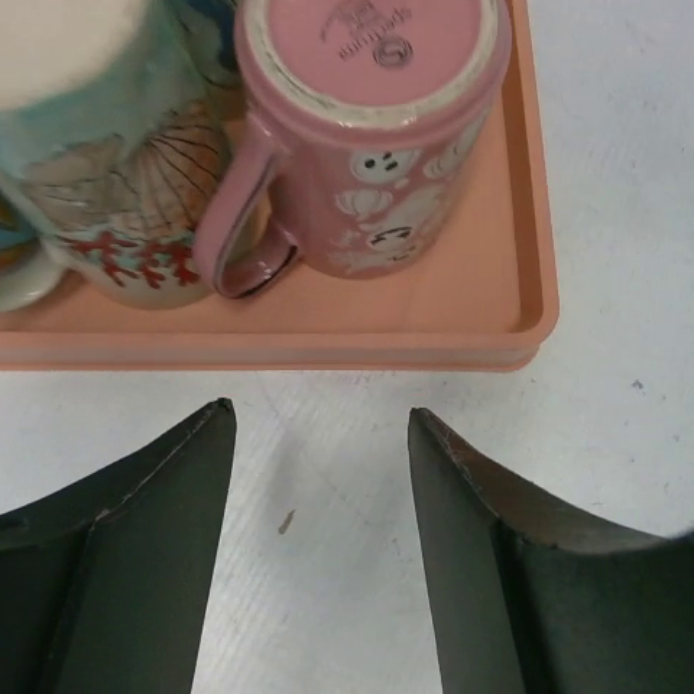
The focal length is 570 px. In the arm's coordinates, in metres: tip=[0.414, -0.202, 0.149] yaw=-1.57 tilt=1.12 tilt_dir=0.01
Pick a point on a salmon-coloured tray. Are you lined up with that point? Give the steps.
Salmon-coloured tray: pixel (311, 343)
Where the gripper would land if it went straight down: (333, 449)
Gap right in the image ≈ -0.010 m
Gap up in the image ≈ 0.045 m
Image right, in the arm's axes = (cos(yaw), sin(yaw)) = (cos(-1.57), sin(-1.57)) = (0.001, -1.000)
Image up, in the arm's axes = (-sin(yaw), cos(yaw)) = (1.000, 0.001)
Move = gap right × image right + gap up × image up = -0.010 × (0.001, -1.000) + 0.045 × (1.000, 0.001) = (0.045, 0.010) m
Goal = tip + move = (0.414, -0.202) + (0.045, 0.010) = (0.459, -0.192) m
Length of the move = √(0.045² + 0.010²) = 0.046 m
Lined up (within 0.02 m)? 0.046 ≥ 0.02, so no
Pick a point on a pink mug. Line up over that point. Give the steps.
Pink mug: pixel (376, 138)
Where the gripper would land if it went straight down: (333, 449)
Gap right in the image ≈ 0.015 m
Gap up in the image ≈ 0.082 m
Image right, in the arm's axes = (cos(yaw), sin(yaw)) = (cos(-1.57), sin(-1.57)) = (0.001, -1.000)
Image up, in the arm's axes = (-sin(yaw), cos(yaw)) = (1.000, 0.001)
Move = gap right × image right + gap up × image up = 0.015 × (0.001, -1.000) + 0.082 × (1.000, 0.001) = (0.082, -0.015) m
Goal = tip + move = (0.414, -0.202) + (0.082, -0.015) = (0.496, -0.217) m
Length of the move = √(0.082² + (-0.015)²) = 0.083 m
Lined up before moving (within 0.02 m)? 0.083 ≥ 0.02, so no
